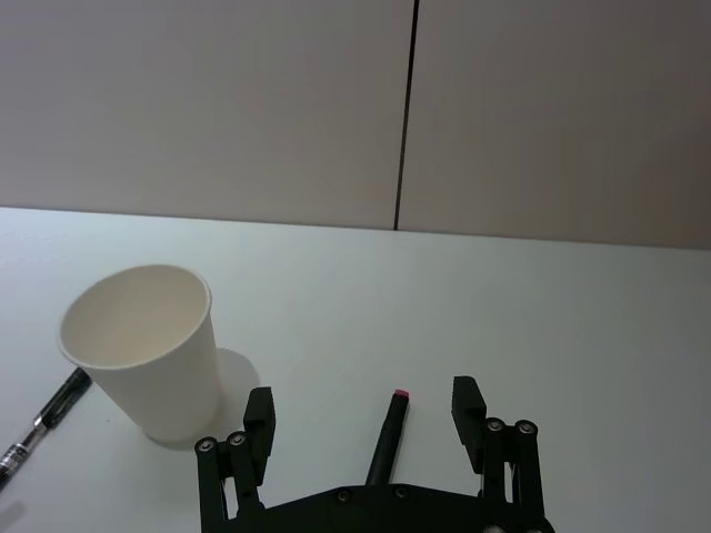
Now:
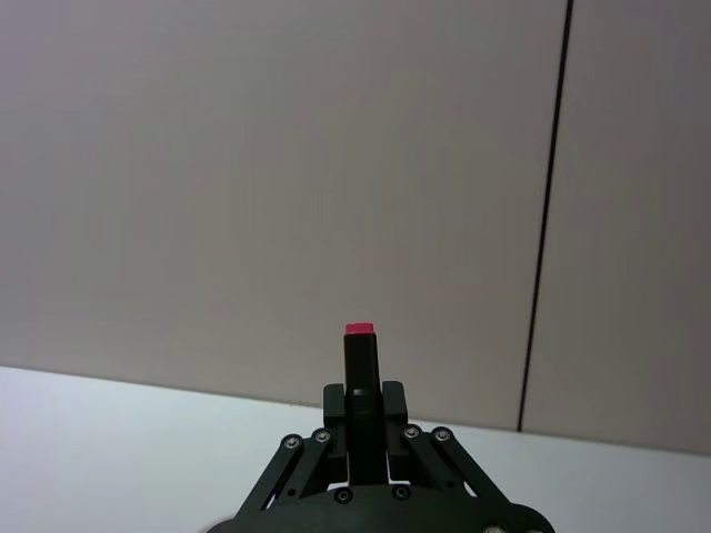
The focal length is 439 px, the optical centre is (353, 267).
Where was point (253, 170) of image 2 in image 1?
[170, 20]
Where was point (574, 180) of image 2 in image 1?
[458, 39]
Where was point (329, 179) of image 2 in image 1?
[244, 32]
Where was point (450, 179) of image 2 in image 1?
[354, 35]
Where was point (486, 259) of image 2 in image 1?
[385, 114]
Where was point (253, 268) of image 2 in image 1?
[176, 124]
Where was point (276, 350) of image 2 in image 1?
[203, 206]
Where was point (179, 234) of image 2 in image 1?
[98, 88]
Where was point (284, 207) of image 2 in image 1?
[203, 60]
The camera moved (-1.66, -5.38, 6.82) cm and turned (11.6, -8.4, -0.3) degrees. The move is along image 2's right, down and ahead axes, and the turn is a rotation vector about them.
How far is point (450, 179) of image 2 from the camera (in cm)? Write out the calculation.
Match in image 1: (354, 35)
Lens distortion: small
With the camera's turn undone = (354, 35) rotated by (-11.6, 8.4, 0.3) degrees = (417, 137)
Disparity in y = 137 - 179 = -42 px
Pixels from centre = 137 - 267 = -130 px
Depth = (focal length * move down - pixels from centre * move ahead) / disparity = (439 * (-5.38) - (-130) * 6.82) / (-42) = (-2361.82 - (-886.6)) / (-42) = -1475.22 / (-42) = 35.1 cm
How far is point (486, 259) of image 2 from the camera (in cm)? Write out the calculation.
Match in image 1: (385, 114)
Lens distortion: small
With the camera's turn undone = (385, 114) rotated by (-11.6, 8.4, 0.3) degrees = (448, 207)
Disparity in y = 207 - 259 = -52 px
Pixels from centre = 207 - 267 = -60 px
Depth = (focal length * move down - pixels from centre * move ahead) / disparity = (439 * (-5.38) - (-60) * 6.82) / (-52) = (-2361.82 - (-409.2)) / (-52) = -1952.62 / (-52) = 37.6 cm
